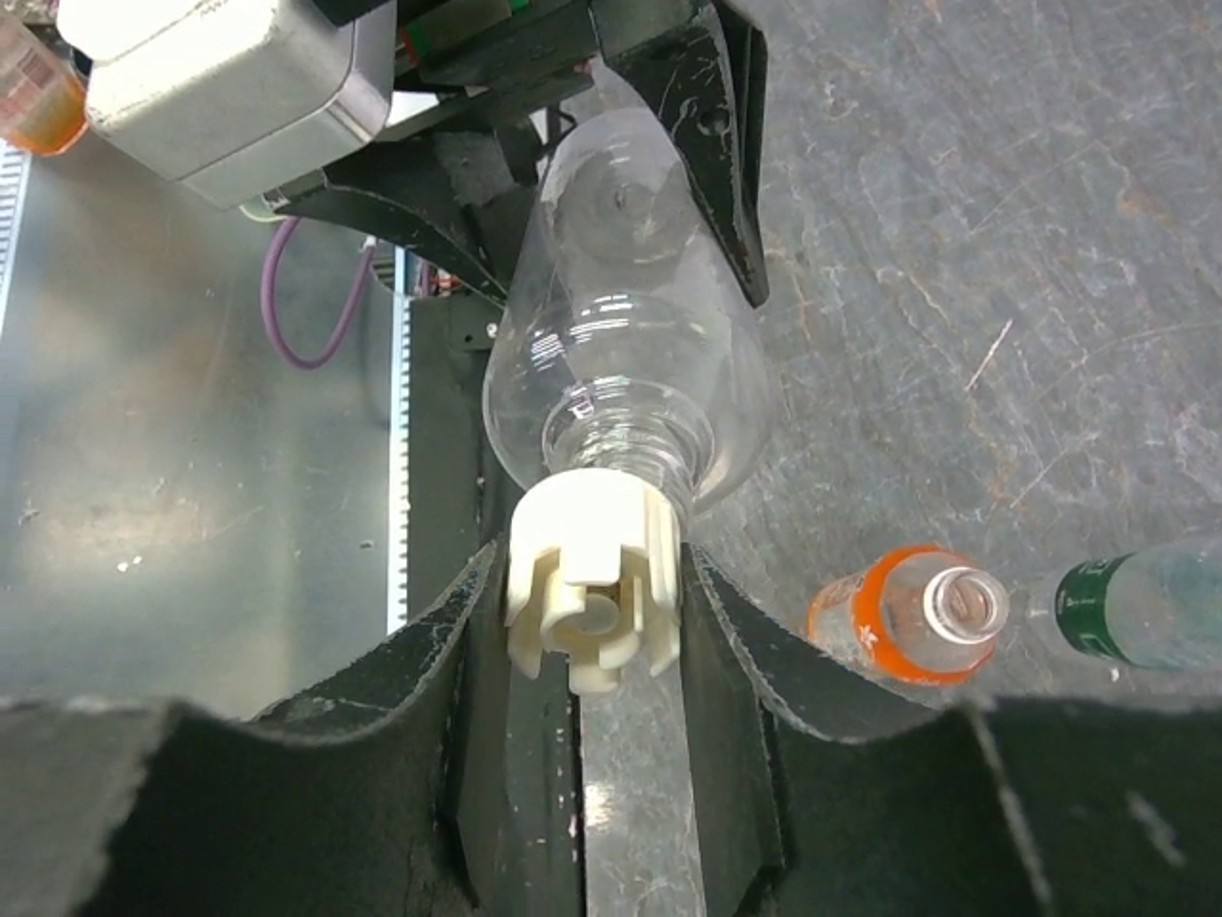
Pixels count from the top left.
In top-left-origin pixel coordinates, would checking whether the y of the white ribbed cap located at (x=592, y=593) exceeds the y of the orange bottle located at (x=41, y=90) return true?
yes

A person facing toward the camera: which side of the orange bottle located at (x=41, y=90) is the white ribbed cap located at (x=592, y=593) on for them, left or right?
left

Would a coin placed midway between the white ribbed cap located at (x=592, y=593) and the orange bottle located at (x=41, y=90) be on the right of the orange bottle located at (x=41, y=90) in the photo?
yes

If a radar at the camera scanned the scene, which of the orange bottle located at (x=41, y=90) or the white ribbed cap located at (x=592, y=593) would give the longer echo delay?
the orange bottle

